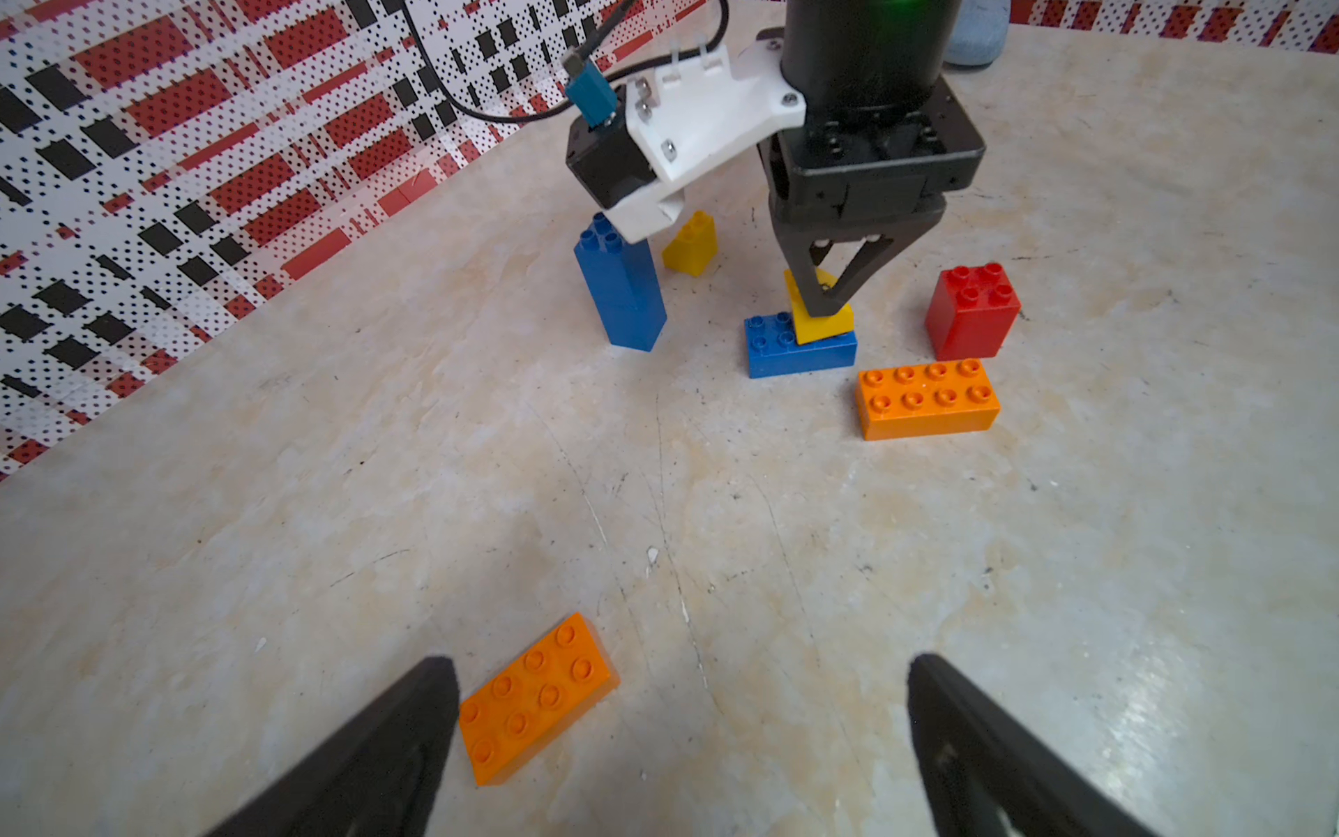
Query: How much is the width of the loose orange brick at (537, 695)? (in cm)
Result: Approximately 3.3 cm
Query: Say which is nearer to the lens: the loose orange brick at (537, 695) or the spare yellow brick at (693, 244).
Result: The loose orange brick
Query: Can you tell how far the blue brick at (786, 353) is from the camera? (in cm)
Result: Approximately 27.7 cm
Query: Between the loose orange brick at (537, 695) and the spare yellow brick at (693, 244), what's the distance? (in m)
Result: Approximately 0.274 m
